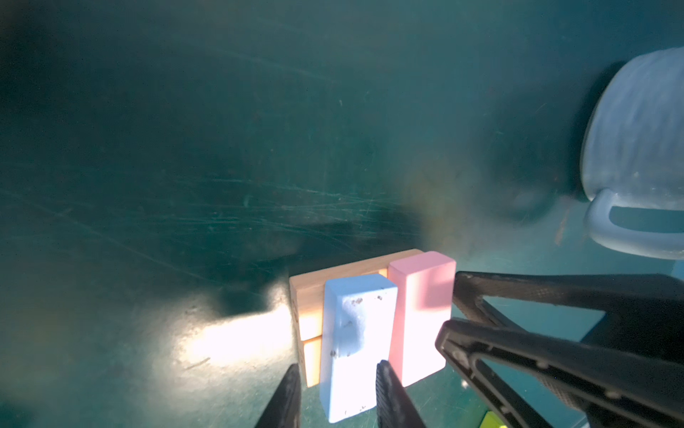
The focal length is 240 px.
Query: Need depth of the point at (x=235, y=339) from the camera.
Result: 11.0 centimeters
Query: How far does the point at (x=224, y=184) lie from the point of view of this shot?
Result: 9.2 centimeters
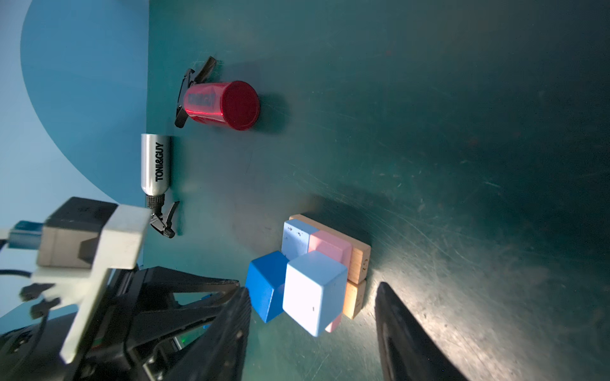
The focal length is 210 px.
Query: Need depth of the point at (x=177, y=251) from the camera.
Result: 42.7 centimeters
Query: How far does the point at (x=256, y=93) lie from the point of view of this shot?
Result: 23.5 centimeters
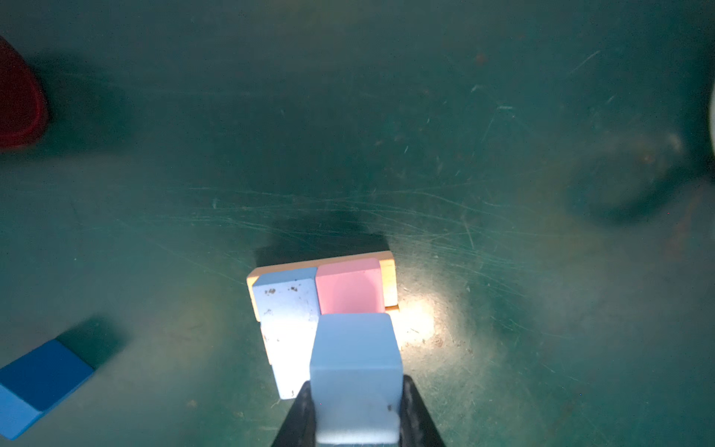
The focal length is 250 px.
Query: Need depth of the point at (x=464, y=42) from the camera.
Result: 11.1 centimeters
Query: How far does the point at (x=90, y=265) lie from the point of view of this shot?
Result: 14.0 centimeters
